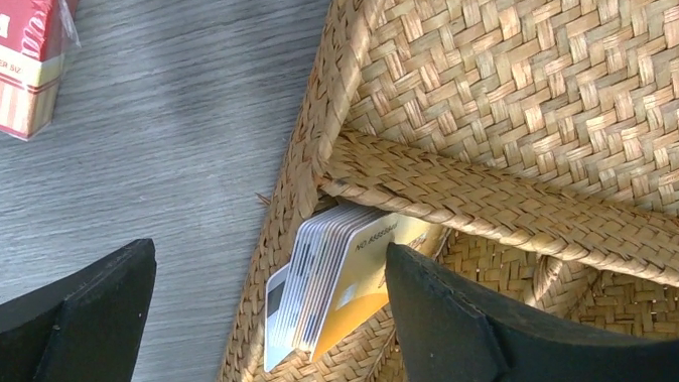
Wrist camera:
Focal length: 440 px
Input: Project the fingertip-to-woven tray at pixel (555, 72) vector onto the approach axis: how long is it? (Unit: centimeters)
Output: 6.1 cm
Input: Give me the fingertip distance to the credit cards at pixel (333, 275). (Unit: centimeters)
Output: 2.7 cm
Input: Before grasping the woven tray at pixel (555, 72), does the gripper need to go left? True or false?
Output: False
